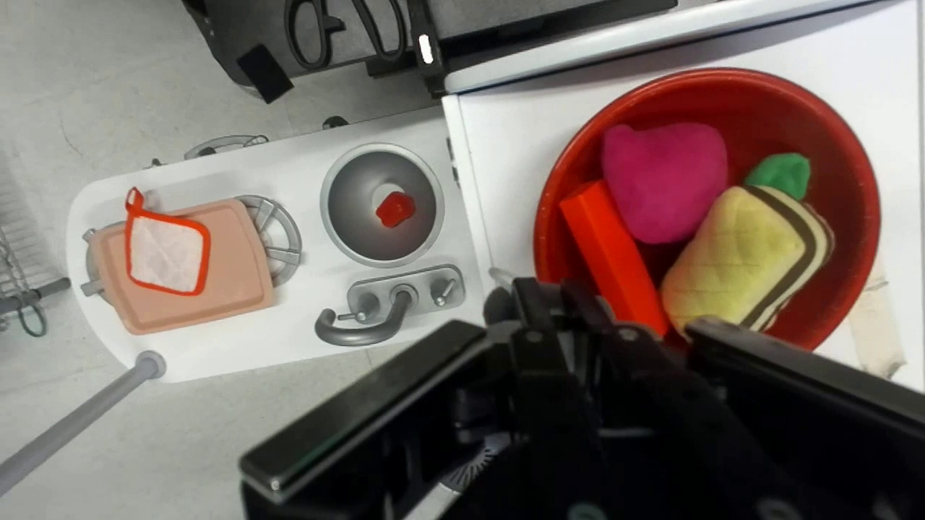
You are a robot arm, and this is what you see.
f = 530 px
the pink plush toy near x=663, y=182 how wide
6 centimetres.
